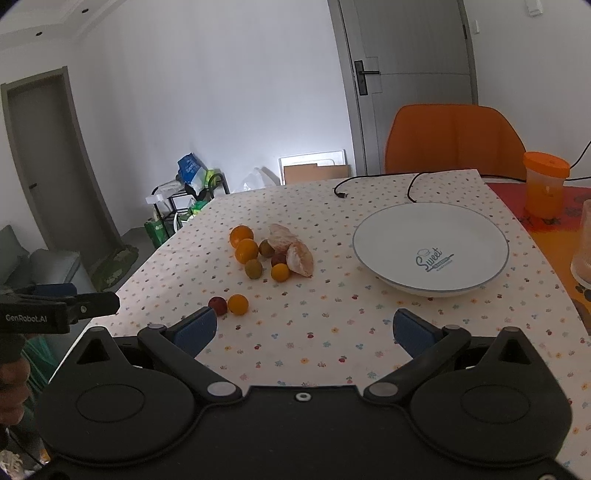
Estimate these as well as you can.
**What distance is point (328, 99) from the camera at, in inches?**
roughly 64.2in

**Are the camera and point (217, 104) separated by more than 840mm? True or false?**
true

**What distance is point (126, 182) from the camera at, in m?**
roughly 2.295m

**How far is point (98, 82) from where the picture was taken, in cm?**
roughly 174.9cm

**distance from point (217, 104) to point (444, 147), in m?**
roughly 1.664m

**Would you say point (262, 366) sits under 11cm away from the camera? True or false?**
false

